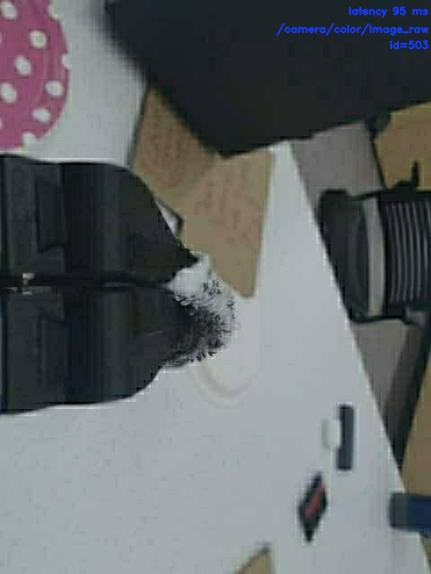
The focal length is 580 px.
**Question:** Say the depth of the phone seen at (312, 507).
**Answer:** Approx. 96.4 centimetres.

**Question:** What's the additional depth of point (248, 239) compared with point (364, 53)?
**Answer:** Approx. 22.7 centimetres.

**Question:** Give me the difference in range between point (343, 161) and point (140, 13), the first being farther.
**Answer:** Approx. 285.1 centimetres.

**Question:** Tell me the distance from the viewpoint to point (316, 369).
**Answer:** Approx. 103.3 centimetres.

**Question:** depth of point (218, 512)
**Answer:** Approx. 75.4 centimetres.

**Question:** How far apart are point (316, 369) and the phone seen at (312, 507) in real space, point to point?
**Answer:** Approx. 23.6 centimetres.

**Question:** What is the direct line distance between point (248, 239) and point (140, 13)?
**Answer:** Approx. 33.9 centimetres.

